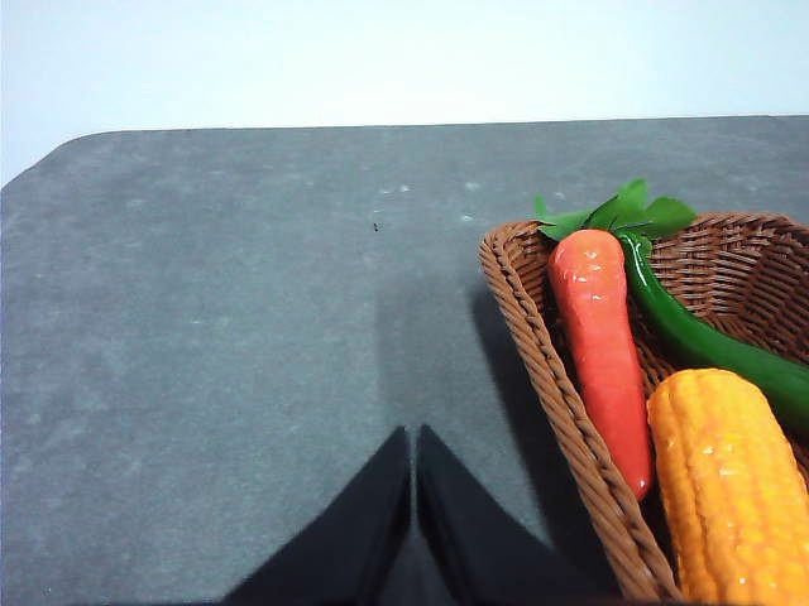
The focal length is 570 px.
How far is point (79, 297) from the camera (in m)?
0.385
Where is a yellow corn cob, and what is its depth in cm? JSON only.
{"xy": [728, 476], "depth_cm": 19.4}
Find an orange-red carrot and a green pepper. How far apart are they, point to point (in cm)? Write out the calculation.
Orange-red carrot: pixel (585, 265), depth ≈ 29.3 cm
Green pepper: pixel (695, 341), depth ≈ 29.3 cm
Difference in the image plane ≈ 6.8 cm
Depth difference = 29.3 − 29.3 = 0.0 cm
Straight-line distance = √(difference in the image plane² + depth difference²) = √(6.8² + 0.0²) = 6.8 cm
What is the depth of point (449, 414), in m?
0.297
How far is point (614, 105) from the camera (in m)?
0.740
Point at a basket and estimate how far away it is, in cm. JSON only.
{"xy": [737, 268], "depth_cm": 34.9}
